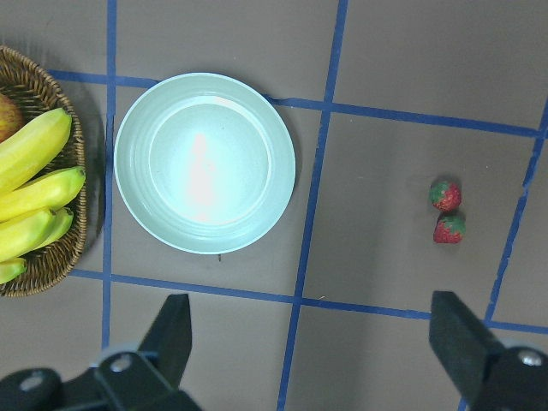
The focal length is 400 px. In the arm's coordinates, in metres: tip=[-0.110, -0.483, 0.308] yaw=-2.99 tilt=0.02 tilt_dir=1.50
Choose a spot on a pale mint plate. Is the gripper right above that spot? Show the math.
Pale mint plate: at (204, 154)
Spot straight below the gripper: (298, 177)
Error right in the picture ≈ -0.104 m
Error up in the picture ≈ 0.027 m
Picture right, in the arm's axes = (cos(yaw), sin(yaw)) = (cos(-2.99), sin(-2.99)) = (-0.989, -0.151)
Picture up, in the arm's axes = (-sin(yaw), cos(yaw)) = (0.151, -0.989)
Move = error right × picture right + error up × picture up = -0.104 × (-0.989, -0.151) + 0.027 × (0.151, -0.989) = (0.107, -0.011) m
Target = tip + move = (-0.110, -0.483) + (0.107, -0.011) = (-0.003, -0.494) m
Distance to move = √(0.107² + (-0.011)²) = 0.108 m
Lined up (within 0.02 m)? 0.108 ≥ 0.02, so no
